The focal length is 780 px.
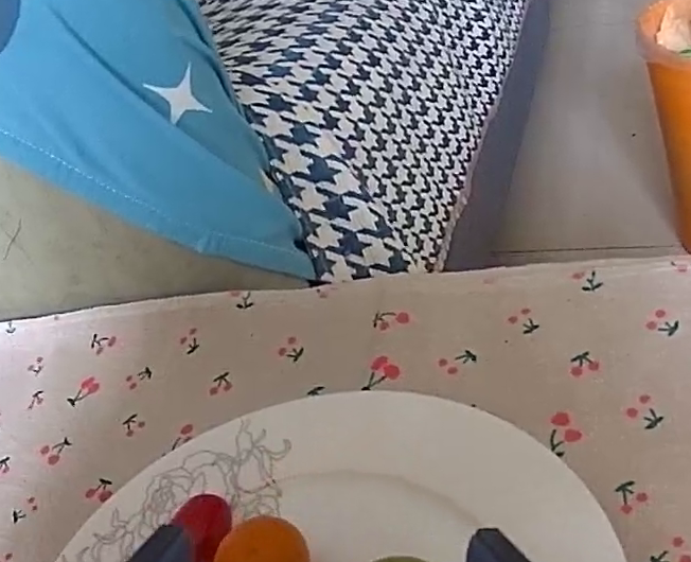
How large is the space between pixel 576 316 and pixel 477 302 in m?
0.043

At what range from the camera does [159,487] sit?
11.19 inches

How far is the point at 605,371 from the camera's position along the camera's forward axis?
0.890 ft

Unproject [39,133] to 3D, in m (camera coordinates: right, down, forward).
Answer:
(-0.134, -0.067, 0.326)

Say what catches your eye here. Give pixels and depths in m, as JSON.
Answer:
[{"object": "plate", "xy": [537, 483], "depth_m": 0.230}]

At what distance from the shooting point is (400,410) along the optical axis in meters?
0.274

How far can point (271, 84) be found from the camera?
1.446ft

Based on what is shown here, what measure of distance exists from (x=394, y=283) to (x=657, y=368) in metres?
0.125

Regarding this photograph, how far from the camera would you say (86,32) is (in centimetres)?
30.3

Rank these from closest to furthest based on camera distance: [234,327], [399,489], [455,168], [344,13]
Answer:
[399,489]
[234,327]
[344,13]
[455,168]

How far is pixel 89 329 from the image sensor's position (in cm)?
39.7

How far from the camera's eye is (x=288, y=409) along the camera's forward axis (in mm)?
292

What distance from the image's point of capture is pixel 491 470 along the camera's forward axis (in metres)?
0.242

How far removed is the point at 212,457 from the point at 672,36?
1.948 ft

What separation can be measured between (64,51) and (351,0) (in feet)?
1.038

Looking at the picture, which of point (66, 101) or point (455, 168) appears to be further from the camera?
point (455, 168)

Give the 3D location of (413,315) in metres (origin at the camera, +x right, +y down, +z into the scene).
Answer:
(0.028, 0.014, 0.325)

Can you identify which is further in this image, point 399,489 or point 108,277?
point 108,277
